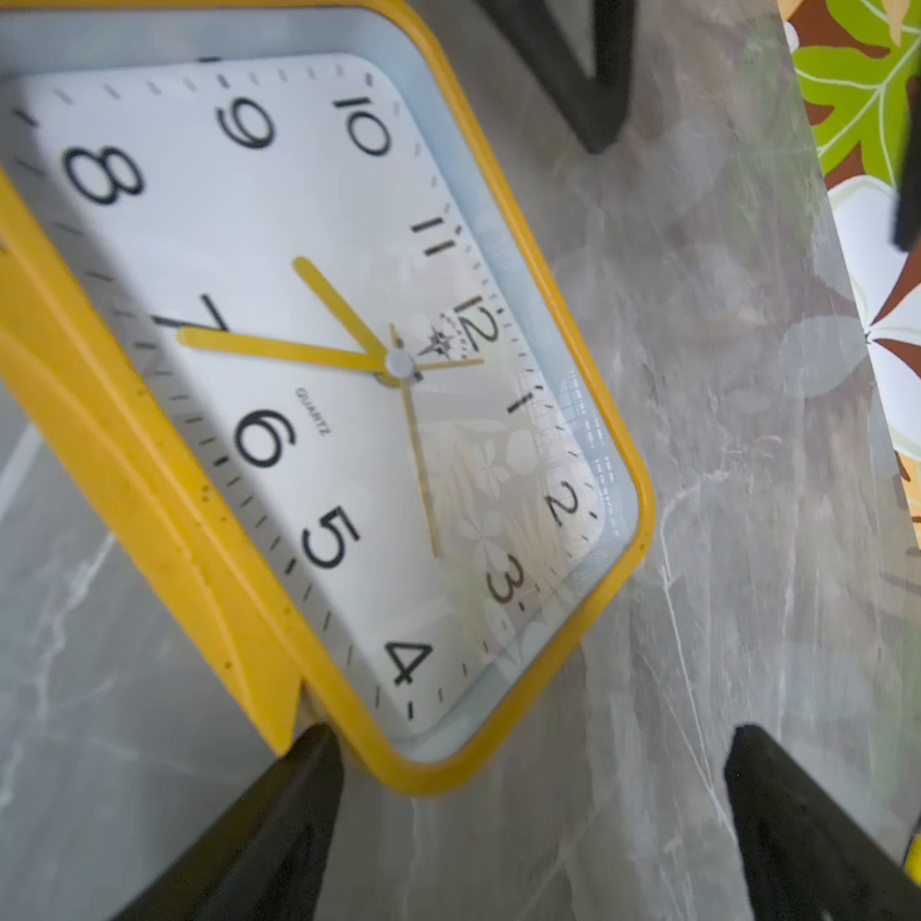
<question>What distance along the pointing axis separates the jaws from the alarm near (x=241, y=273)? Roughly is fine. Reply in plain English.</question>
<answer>Approximately 54 millimeters.</answer>
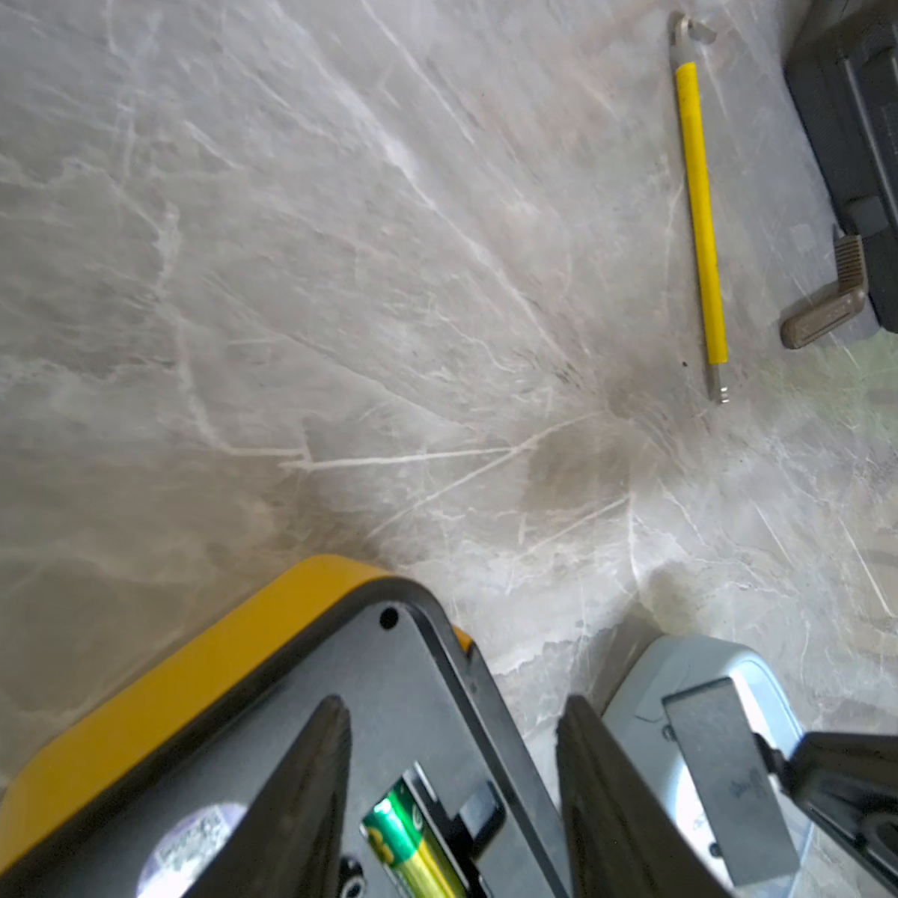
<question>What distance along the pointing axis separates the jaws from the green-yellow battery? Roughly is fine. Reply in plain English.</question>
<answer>Approximately 6 millimeters.</answer>
